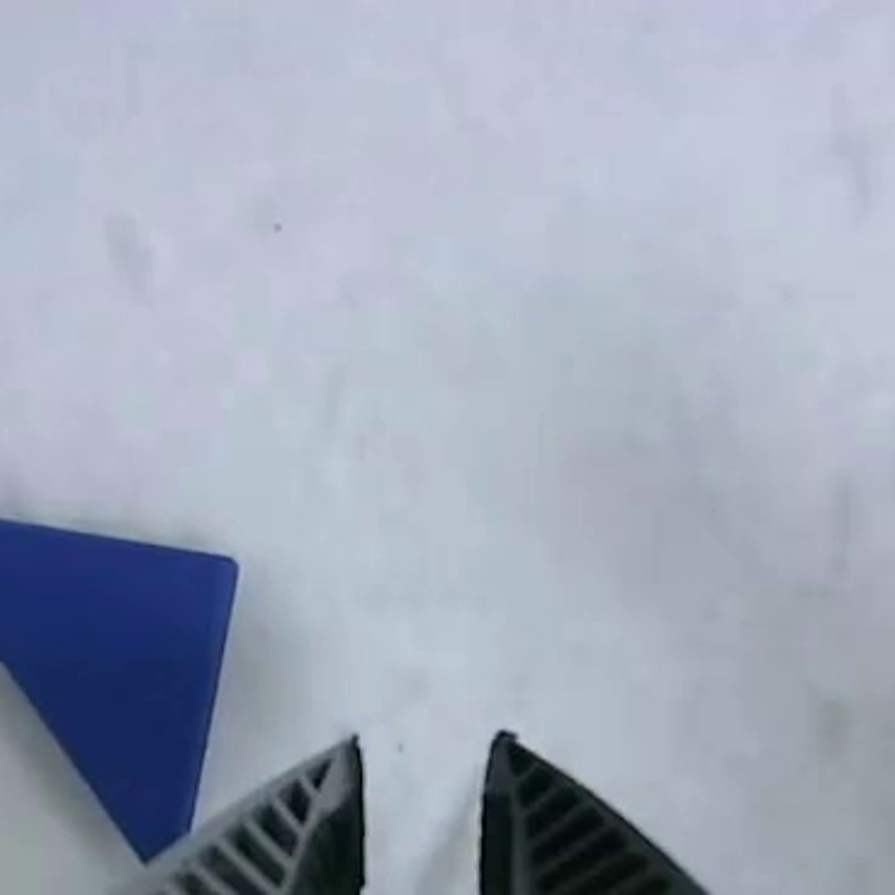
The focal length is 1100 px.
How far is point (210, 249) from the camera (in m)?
0.159
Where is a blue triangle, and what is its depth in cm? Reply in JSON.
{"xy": [103, 633], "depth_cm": 14.7}
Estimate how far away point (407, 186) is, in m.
0.161
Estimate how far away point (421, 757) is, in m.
0.155
